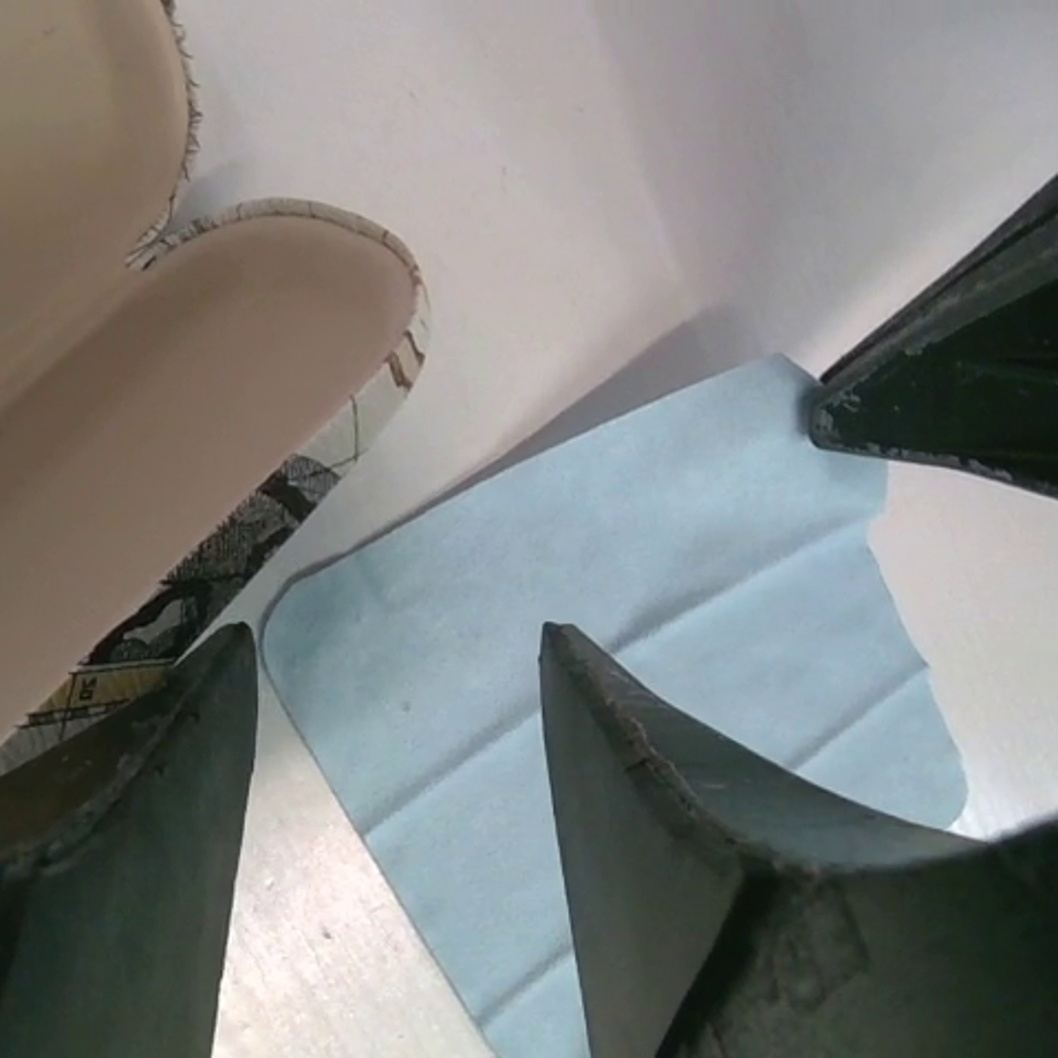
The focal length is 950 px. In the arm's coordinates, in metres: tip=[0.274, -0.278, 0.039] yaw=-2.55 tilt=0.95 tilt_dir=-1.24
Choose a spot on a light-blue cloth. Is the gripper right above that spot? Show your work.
Light-blue cloth: at (666, 534)
Going straight down, the gripper lands at: (340, 632)
Error right in the image ≈ 0.073 m
Error up in the image ≈ 0.019 m
Image right, in the arm's axes = (cos(yaw), sin(yaw)) = (cos(-2.55), sin(-2.55)) = (-0.830, -0.558)
Image up, in the arm's axes = (-sin(yaw), cos(yaw)) = (0.558, -0.830)
Move = error right × image right + error up × image up = 0.073 × (-0.830, -0.558) + 0.019 × (0.558, -0.830) = (-0.050, -0.057) m
Target = tip + move = (0.274, -0.278) + (-0.050, -0.057) = (0.224, -0.335) m
Distance to move = √((-0.050)² + (-0.057)²) = 0.076 m
Lined up (within 0.02 m)? 0.076 ≥ 0.02, so no
